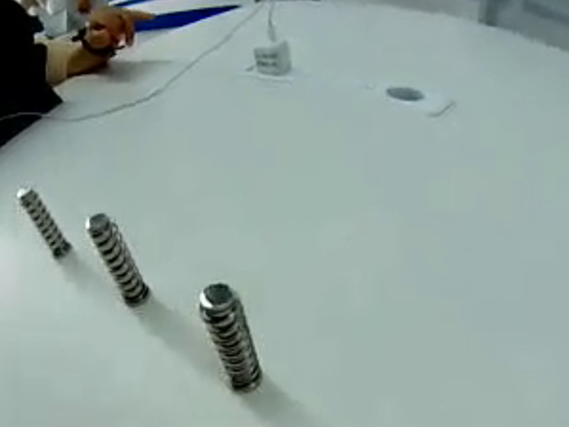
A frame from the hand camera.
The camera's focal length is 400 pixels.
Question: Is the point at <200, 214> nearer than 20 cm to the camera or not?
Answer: no

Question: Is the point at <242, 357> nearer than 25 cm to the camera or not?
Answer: yes

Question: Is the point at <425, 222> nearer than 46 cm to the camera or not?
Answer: yes

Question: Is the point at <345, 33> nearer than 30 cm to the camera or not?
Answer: no

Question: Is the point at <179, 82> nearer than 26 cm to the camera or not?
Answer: no

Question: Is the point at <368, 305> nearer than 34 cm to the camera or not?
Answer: yes

